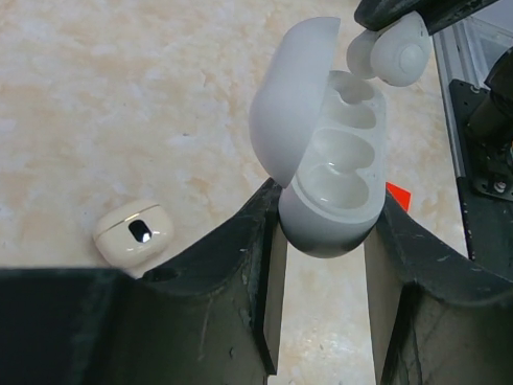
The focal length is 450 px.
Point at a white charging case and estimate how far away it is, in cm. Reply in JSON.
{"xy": [302, 129], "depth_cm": 10.2}
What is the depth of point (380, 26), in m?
0.130
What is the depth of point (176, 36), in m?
0.519
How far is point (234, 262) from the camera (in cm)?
8.1
